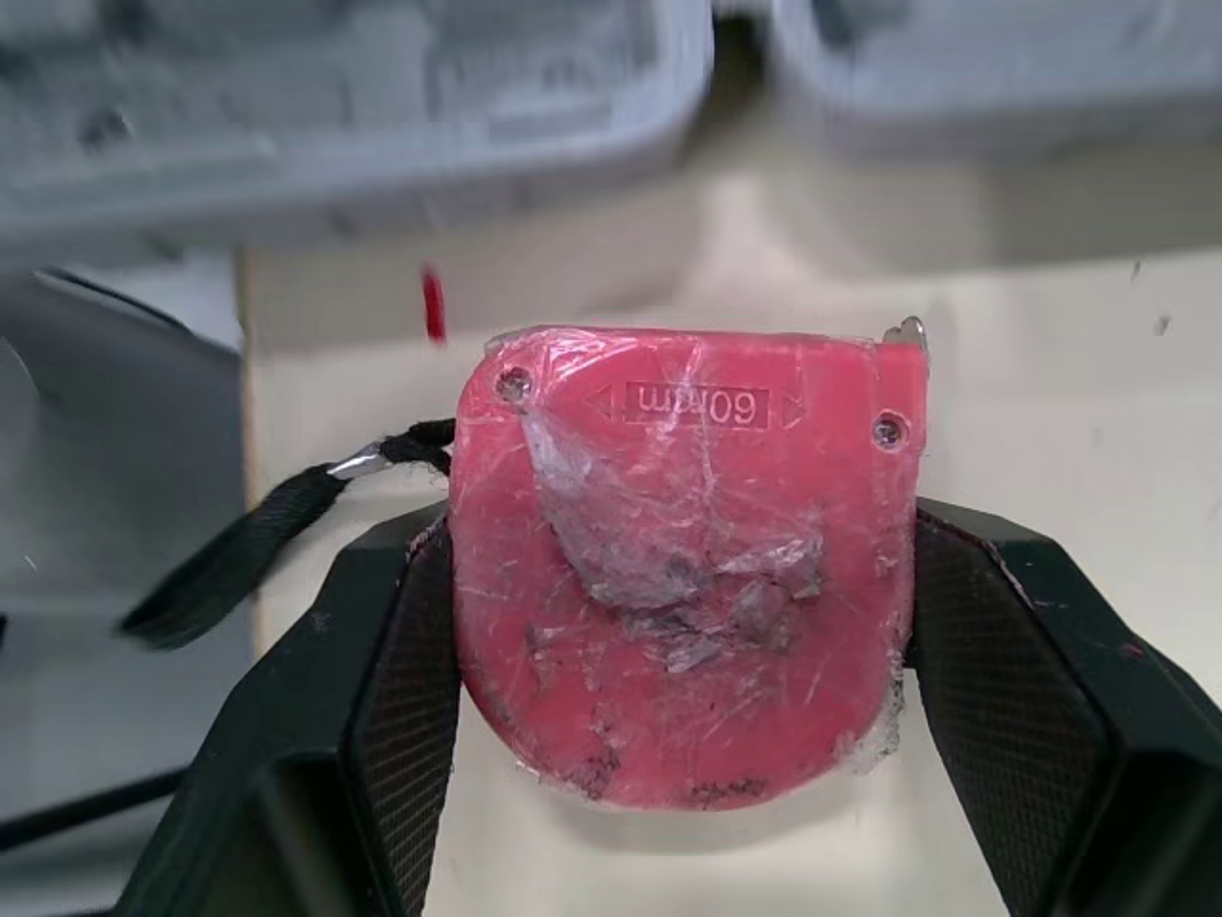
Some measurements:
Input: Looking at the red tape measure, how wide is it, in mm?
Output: 54
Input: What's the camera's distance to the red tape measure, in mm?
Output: 85
